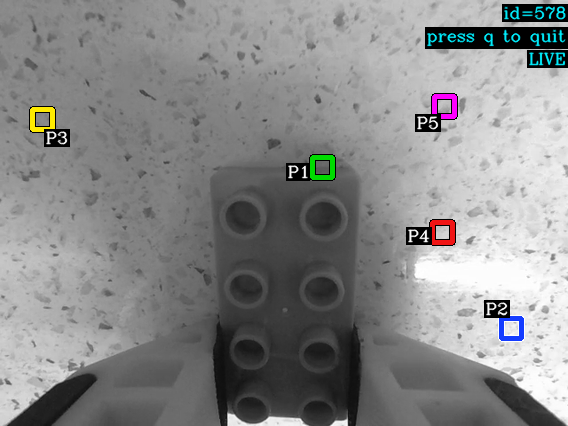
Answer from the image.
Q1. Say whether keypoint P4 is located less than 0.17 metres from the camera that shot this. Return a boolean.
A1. true

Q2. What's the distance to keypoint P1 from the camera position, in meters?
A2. 0.079 metres.

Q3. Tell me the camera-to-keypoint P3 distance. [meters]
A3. I'd say 0.080 metres.

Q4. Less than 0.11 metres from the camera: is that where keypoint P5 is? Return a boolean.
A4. true

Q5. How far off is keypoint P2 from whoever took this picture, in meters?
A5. About 0.089 metres from the camera.

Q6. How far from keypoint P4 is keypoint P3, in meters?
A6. Roughly 0.098 metres.

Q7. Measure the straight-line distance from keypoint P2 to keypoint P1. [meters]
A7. That's roughly 0.065 metres.

